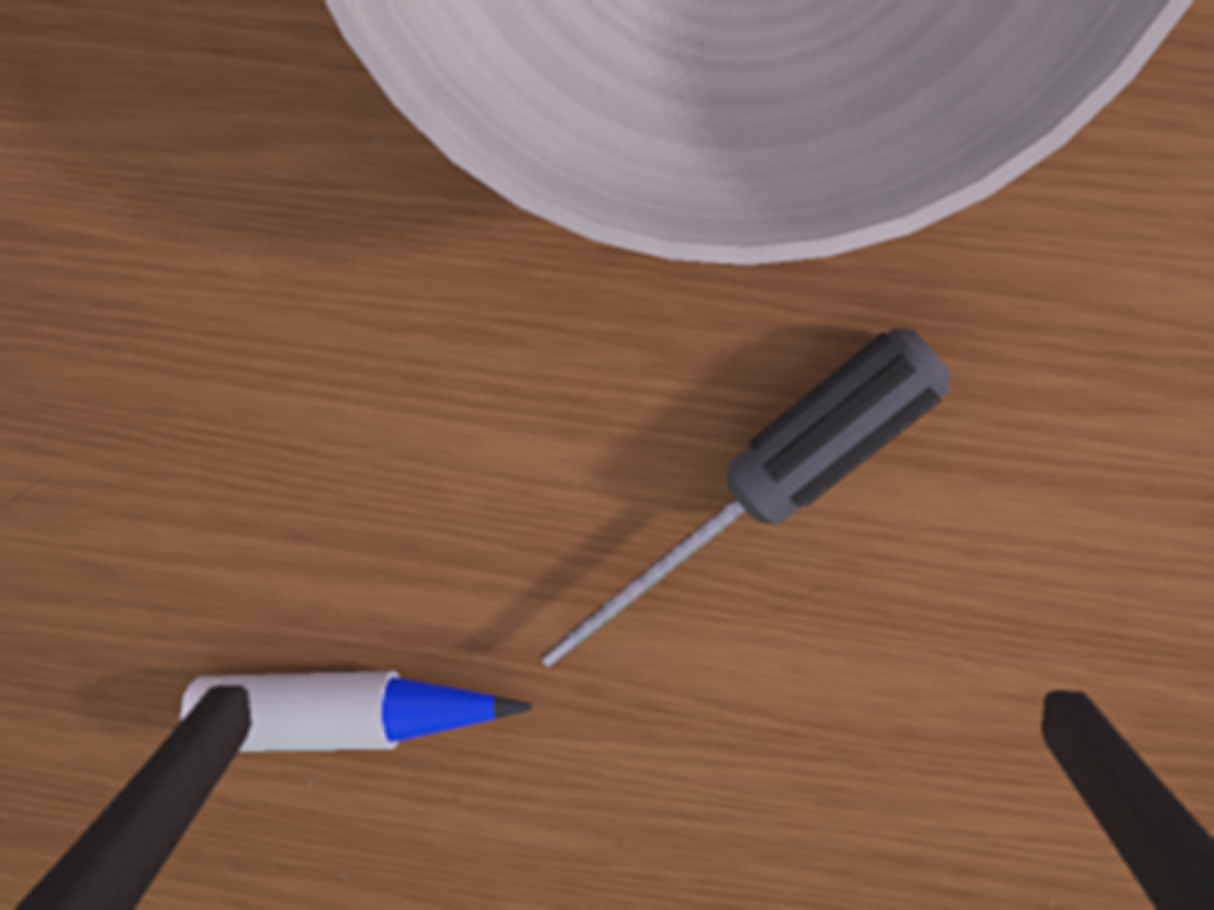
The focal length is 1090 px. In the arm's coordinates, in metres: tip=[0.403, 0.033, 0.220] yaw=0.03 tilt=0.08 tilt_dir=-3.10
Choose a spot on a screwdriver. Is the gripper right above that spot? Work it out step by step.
Screwdriver: at (804, 453)
Spot straight below the gripper: (686, 433)
Error right in the picture ≈ 0.026 m
Error up in the picture ≈ 0.001 m
Picture right, in the arm's axes = (cos(yaw), sin(yaw)) = (cos(0.03), sin(0.03)) = (1.000, 0.030)
Picture up, in the arm's axes = (-sin(yaw), cos(yaw)) = (-0.030, 1.000)
Move = error right × picture right + error up × picture up = 0.026 × (1.000, 0.030) + 0.001 × (-0.030, 1.000) = (0.026, 0.002) m
New position = tip + move = (0.403, 0.033) + (0.026, 0.002) = (0.429, 0.035) m
Distance to move = √(0.026² + 0.002²) = 0.026 m
Lined up (within 0.02 m)? 0.026 ≥ 0.02, so no
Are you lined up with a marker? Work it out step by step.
Marker: at (352, 709)
Spot straight below the gripper: (686, 433)
Error right in the picture ≈ -0.080 m
Error up in the picture ≈ -0.067 m
Picture right, in the arm's axes = (cos(yaw), sin(yaw)) = (cos(0.03), sin(0.03)) = (1.000, 0.030)
Picture up, in the arm's axes = (-sin(yaw), cos(yaw)) = (-0.030, 1.000)
Move = error right × picture right + error up × picture up = -0.080 × (1.000, 0.030) + (-0.067) × (-0.030, 1.000) = (-0.078, -0.069) m
New position = tip + move = (0.403, 0.033) + (-0.078, -0.069) = (0.325, -0.036) m
Distance to move = √((-0.078)² + (-0.069)²) = 0.104 m
Lined up (within 0.02 m)? 0.104 ≥ 0.02, so no
